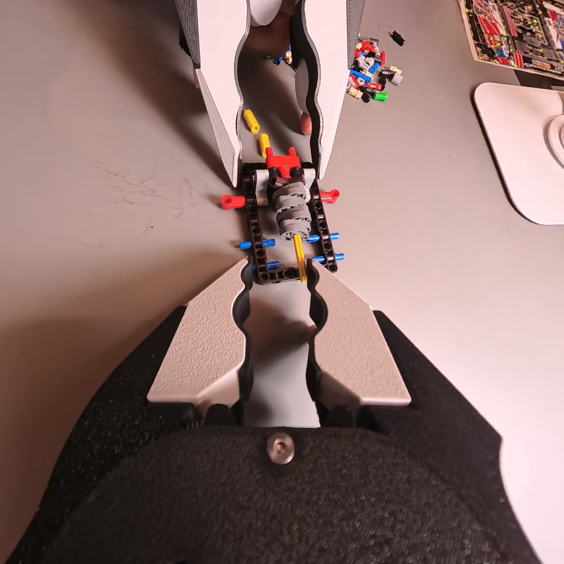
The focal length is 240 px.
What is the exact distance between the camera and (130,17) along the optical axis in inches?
7.75

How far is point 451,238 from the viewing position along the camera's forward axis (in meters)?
0.199

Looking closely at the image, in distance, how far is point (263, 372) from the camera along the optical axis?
0.482 feet

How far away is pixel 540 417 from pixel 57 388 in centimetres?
31.4

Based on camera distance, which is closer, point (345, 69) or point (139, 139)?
point (345, 69)

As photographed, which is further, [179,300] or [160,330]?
[179,300]

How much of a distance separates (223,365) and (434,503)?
0.181 feet

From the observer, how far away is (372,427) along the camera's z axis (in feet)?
0.202

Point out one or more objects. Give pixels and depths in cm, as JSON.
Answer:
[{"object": "thin yellow axle", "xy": [299, 259], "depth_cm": 14.6}, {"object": "sticker sheet", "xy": [515, 33], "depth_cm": 29.8}]

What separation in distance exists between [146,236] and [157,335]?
0.327ft

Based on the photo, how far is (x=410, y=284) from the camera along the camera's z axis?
0.181m

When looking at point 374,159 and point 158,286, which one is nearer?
point 158,286

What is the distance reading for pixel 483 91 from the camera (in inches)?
9.89

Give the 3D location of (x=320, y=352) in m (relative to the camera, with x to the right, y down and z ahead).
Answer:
(0.012, 0.022, 0.075)

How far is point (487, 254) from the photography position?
0.202 metres

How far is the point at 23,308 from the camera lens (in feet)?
0.435

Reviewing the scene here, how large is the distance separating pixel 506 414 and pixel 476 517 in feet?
0.611

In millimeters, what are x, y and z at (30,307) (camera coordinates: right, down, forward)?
(-142, 14, 133)
